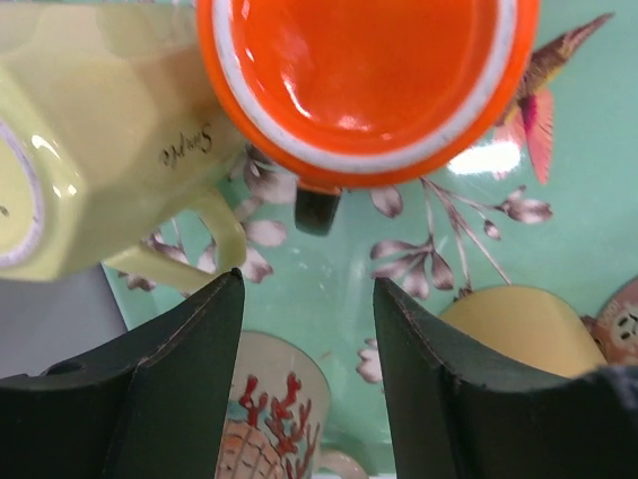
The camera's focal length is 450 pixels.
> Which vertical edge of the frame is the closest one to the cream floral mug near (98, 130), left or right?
left
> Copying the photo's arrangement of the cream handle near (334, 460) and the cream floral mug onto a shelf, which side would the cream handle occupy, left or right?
right
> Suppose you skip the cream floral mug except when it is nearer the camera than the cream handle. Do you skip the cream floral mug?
no
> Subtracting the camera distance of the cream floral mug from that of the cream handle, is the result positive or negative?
positive
